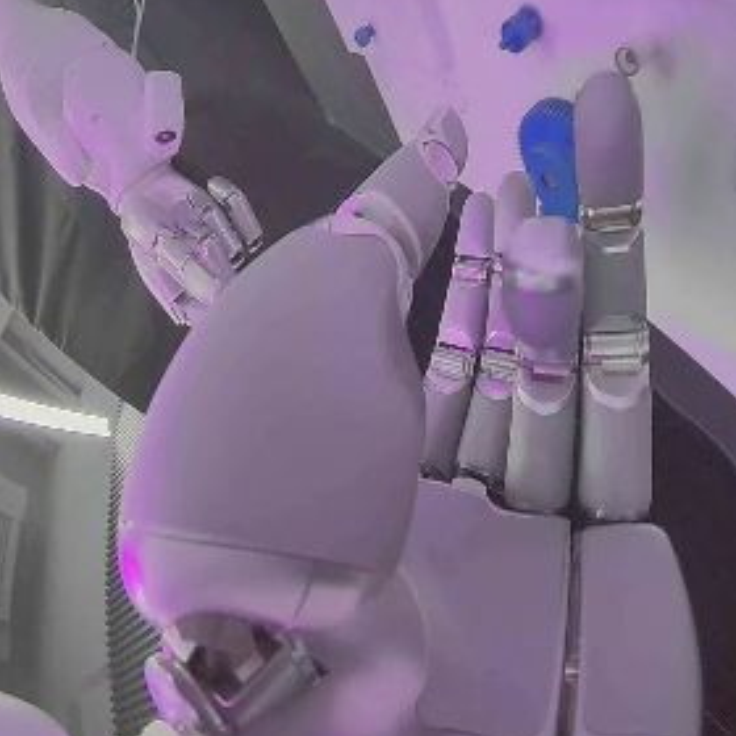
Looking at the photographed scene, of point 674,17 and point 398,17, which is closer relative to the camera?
point 674,17

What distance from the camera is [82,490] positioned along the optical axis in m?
1.40

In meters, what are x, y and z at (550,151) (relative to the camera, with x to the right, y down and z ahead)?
(0.088, -0.080, 0.141)

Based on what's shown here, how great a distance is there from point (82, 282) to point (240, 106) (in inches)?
29.56

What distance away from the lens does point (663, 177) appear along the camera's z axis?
107 millimetres

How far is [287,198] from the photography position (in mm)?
1128

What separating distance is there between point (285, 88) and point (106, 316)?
35.68 inches

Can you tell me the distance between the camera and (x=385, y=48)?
0.24 meters

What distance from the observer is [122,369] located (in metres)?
1.19

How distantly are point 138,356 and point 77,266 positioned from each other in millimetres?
344

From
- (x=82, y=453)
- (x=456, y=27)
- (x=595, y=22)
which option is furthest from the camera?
(x=82, y=453)

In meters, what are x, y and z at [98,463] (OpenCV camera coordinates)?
(-1.332, 0.446, 1.499)

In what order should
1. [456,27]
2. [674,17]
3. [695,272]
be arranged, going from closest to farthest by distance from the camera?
1. [674,17]
2. [695,272]
3. [456,27]

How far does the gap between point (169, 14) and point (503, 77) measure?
1.11 metres

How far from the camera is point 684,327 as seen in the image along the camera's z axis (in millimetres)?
144

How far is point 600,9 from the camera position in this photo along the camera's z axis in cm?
8.3

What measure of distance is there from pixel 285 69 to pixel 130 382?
1086 millimetres

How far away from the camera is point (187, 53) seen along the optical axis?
0.80 meters

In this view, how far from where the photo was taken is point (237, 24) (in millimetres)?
784

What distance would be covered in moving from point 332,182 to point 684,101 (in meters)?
1.13

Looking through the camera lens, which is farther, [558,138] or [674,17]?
[558,138]

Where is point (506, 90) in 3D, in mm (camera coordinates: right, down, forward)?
(79, -124, 165)

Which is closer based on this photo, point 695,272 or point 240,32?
point 695,272
